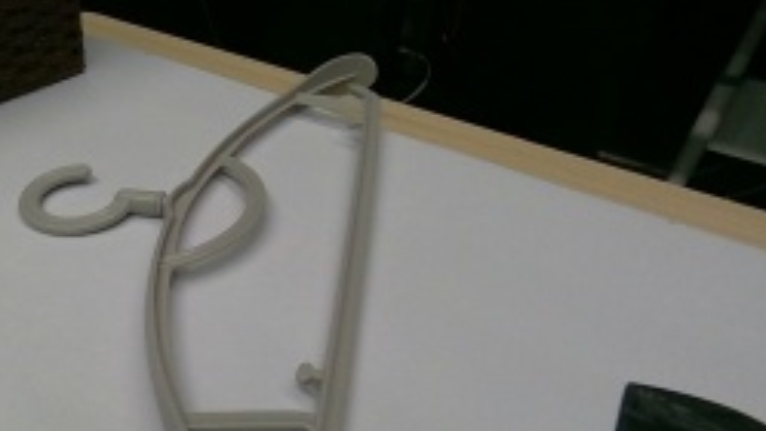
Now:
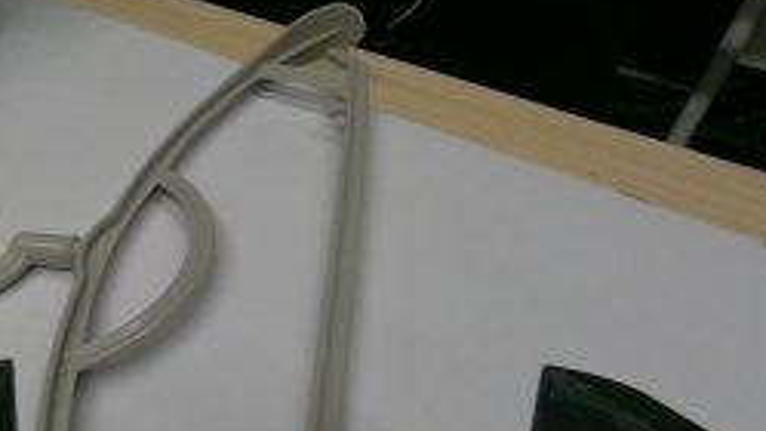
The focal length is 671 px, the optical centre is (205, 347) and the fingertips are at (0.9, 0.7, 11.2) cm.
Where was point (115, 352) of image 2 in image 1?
[196, 259]
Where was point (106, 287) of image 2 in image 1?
[186, 225]
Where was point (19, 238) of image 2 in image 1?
[122, 192]
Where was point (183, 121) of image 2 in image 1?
[240, 125]
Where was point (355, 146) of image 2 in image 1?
[369, 150]
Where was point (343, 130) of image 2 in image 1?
[359, 141]
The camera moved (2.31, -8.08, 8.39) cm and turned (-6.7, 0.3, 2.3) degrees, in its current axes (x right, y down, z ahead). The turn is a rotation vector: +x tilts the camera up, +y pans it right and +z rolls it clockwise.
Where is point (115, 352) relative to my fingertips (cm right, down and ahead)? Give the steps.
Same point in image 1: (196, 259)
Lens distortion: small
Corrected for the turn = (196, 259) rotated by (6.7, -0.3, -2.3) degrees = (187, 178)
Parallax in y = 178 - 352 = -174 px
Pixels from centre = 178 - 347 = -169 px
Depth = (focal length × move down - pixels from centre × move ahead) / parallax = (671 × (-8.08) - (-169) × 8.39) / (-174) = (-5421.68 - (-1417.91)) / (-174) = -4003.77 / (-174) = 23.0 cm
Right of the camera = (x - centre x) × depth / focal length = (115 - 205) × 23.0 / 671 = -3.1 cm
Down from the camera = (y - centre y) × depth / focal length = (352 - 347) × 23.0 / 671 = 0.2 cm
Offset = (right, down, depth) - fingertips = (-3.1, 0.2, 23.0) - (0.9, 0.7, 11.2) = (-4.0, -0.5, 11.8) cm
Between the fingers? no
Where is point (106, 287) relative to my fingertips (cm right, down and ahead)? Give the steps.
Same point in image 1: (186, 225)
Lens distortion: small
Corrected for the turn = (186, 225) rotated by (6.7, -0.3, -2.3) degrees = (175, 143)
Parallax in y = 143 - 287 = -144 px
Pixels from centre = 143 - 347 = -204 px
Depth = (focal length × move down - pixels from centre × move ahead) / parallax = (671 × (-8.08) - (-204) × 8.39) / (-144) = (-5421.68 - (-1711.56)) / (-144) = -3710.12 / (-144) = 25.8 cm
Right of the camera = (x - centre x) × depth / focal length = (106 - 205) × 25.8 / 671 = -3.8 cm
Down from the camera = (y - centre y) × depth / focal length = (287 - 347) × 25.8 / 671 = -2.3 cm
Offset = (right, down, depth) - fingertips = (-3.8, -2.3, 25.8) - (0.9, 0.7, 11.2) = (-4.7, -3.0, 14.6) cm
Between the fingers? no
